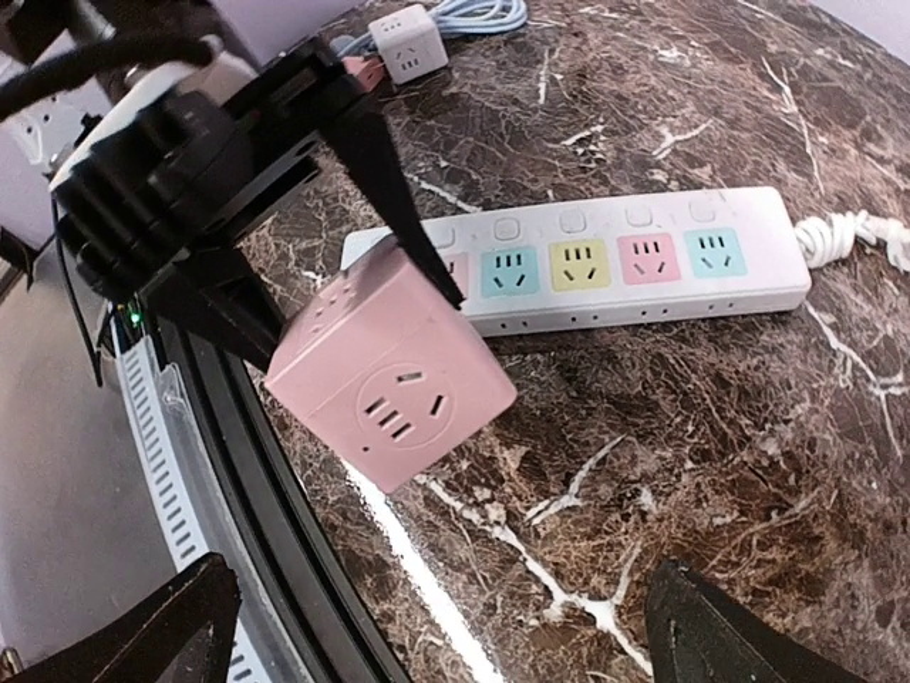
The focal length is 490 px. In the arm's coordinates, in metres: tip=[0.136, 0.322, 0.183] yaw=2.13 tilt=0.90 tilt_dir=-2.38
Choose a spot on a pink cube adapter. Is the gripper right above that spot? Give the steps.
Pink cube adapter: pixel (391, 384)
Going straight down, the gripper lands at: (523, 564)
Gap right in the picture ≈ -0.022 m
Gap up in the picture ≈ 0.057 m
Picture right, in the arm's axes = (cos(yaw), sin(yaw)) = (cos(2.13), sin(2.13)) = (-0.531, 0.848)
Picture up, in the arm's axes = (-sin(yaw), cos(yaw)) = (-0.848, -0.531)
Move = gap right × picture right + gap up × picture up = -0.022 × (-0.531, 0.848) + 0.057 × (-0.848, -0.531) = (-0.037, -0.049) m
New position = tip + move = (0.136, 0.322) + (-0.037, -0.049) = (0.099, 0.273) m
Distance to move = √((-0.037)² + (-0.049)²) = 0.061 m
Lined up (within 0.02 m)? 0.061 ≥ 0.02, so no
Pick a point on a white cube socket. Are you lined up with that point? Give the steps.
White cube socket: pixel (405, 43)
Going straight down, the gripper lands at: (523, 564)
Gap right in the picture ≈ -0.066 m
Gap up in the picture ≈ 0.421 m
Picture right, in the arm's axes = (cos(yaw), sin(yaw)) = (cos(2.13), sin(2.13)) = (-0.531, 0.848)
Picture up, in the arm's axes = (-sin(yaw), cos(yaw)) = (-0.848, -0.531)
Move = gap right × picture right + gap up × picture up = -0.066 × (-0.531, 0.848) + 0.421 × (-0.848, -0.531) = (-0.322, -0.280) m
New position = tip + move = (0.136, 0.322) + (-0.322, -0.280) = (-0.186, 0.042) m
Distance to move = √((-0.322)² + (-0.280)²) = 0.427 m
Lined up (within 0.02 m)? 0.427 ≥ 0.02, so no
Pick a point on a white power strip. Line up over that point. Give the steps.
White power strip: pixel (612, 263)
Going straight down, the gripper lands at: (523, 564)
Gap right in the picture ≈ 0.065 m
Gap up in the picture ≈ 0.161 m
Picture right, in the arm's axes = (cos(yaw), sin(yaw)) = (cos(2.13), sin(2.13)) = (-0.531, 0.848)
Picture up, in the arm's axes = (-sin(yaw), cos(yaw)) = (-0.848, -0.531)
Move = gap right × picture right + gap up × picture up = 0.065 × (-0.531, 0.848) + 0.161 × (-0.848, -0.531) = (-0.171, -0.030) m
New position = tip + move = (0.136, 0.322) + (-0.171, -0.030) = (-0.035, 0.292) m
Distance to move = √((-0.171)² + (-0.030)²) = 0.174 m
Already lined up (within 0.02 m)? 0.174 ≥ 0.02, so no
